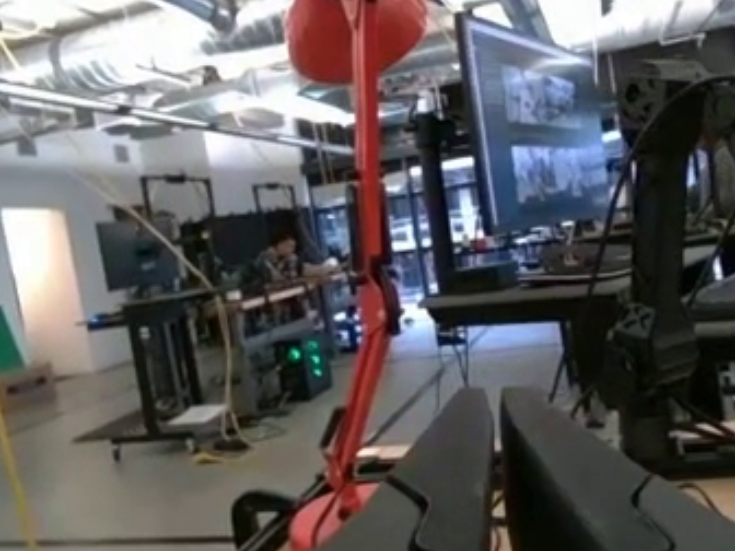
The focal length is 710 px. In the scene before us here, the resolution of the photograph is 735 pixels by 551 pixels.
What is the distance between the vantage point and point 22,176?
6.029 m

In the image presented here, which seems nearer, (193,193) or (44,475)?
(44,475)

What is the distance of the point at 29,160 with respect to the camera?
6039mm

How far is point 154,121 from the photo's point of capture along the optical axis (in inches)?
229.47

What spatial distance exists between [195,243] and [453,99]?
3817 mm

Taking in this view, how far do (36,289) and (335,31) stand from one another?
6096 millimetres

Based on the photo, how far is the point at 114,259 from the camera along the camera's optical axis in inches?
180.89

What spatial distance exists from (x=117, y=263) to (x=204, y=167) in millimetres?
1711

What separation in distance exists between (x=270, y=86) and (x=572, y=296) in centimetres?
499.9

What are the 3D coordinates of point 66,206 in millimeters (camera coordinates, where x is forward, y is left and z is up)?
(6139, 2508, 574)

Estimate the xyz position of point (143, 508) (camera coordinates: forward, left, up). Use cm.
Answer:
(357.9, 110.7, -115.9)

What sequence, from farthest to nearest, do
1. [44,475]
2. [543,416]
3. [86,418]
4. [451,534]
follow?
[86,418]
[44,475]
[543,416]
[451,534]

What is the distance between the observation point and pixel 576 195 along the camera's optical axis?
5.345 feet

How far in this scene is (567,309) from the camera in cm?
131.2

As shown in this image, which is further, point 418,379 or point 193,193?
point 193,193

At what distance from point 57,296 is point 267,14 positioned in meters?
2.894

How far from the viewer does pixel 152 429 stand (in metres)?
4.706

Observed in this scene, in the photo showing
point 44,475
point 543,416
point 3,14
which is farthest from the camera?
point 3,14

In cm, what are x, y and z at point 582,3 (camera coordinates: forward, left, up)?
(520.1, -161.2, 203.2)

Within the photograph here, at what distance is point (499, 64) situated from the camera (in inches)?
55.67

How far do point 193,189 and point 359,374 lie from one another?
5.627 metres

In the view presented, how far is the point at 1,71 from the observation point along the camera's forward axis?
523.0cm

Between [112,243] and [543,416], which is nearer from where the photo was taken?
[543,416]
